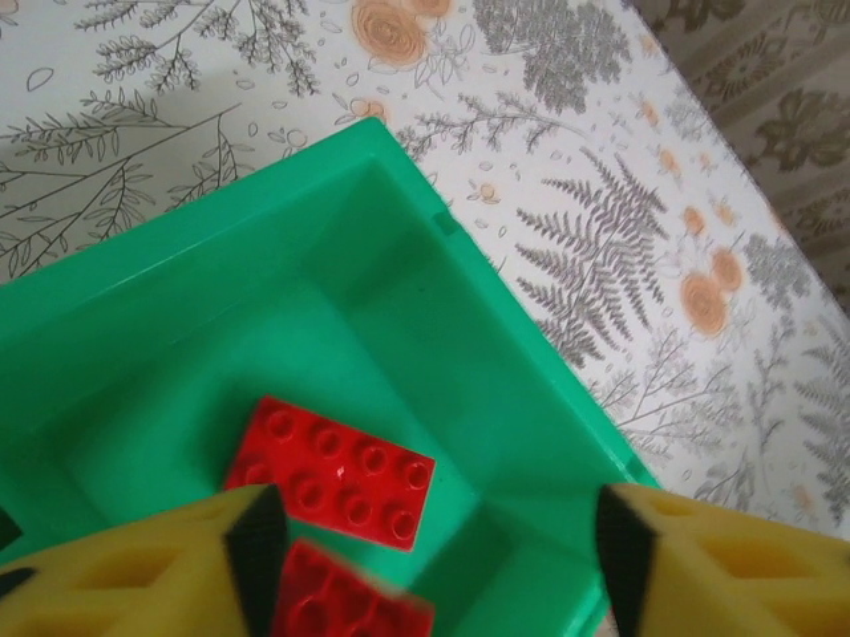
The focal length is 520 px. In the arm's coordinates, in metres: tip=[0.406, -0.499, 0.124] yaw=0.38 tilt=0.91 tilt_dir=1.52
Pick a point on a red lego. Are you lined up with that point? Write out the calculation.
Red lego: at (347, 481)
Going straight down, the gripper lands at: (323, 507)
Error right in the picture ≈ 0.007 m
Error up in the picture ≈ 0.008 m
Picture right, in the arm's axes = (cos(yaw), sin(yaw)) = (cos(0.38), sin(0.38)) = (0.929, 0.371)
Picture up, in the arm's axes = (-sin(yaw), cos(yaw)) = (-0.371, 0.929)
Move = error right · picture right + error up · picture up = 0.007 · (0.929, 0.371) + 0.008 · (-0.371, 0.929) = (0.004, 0.010) m
Goal = tip + move = (0.406, -0.499) + (0.004, 0.010) = (0.410, -0.489) m
Distance to move = √(0.004² + 0.010²) = 0.011 m
Lined up (within 0.02 m)? 0.011 < 0.02, so yes
